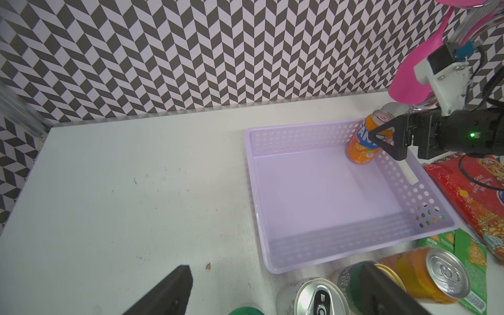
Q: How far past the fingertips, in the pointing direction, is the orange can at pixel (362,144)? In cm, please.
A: 31.7 cm
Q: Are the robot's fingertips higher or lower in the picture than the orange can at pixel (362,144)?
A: lower
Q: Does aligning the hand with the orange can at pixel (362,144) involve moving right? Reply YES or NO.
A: YES
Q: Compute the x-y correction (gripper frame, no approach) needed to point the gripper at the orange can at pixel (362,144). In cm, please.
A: right 21.6 cm, down 4.7 cm
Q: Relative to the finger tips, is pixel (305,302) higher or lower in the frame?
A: lower
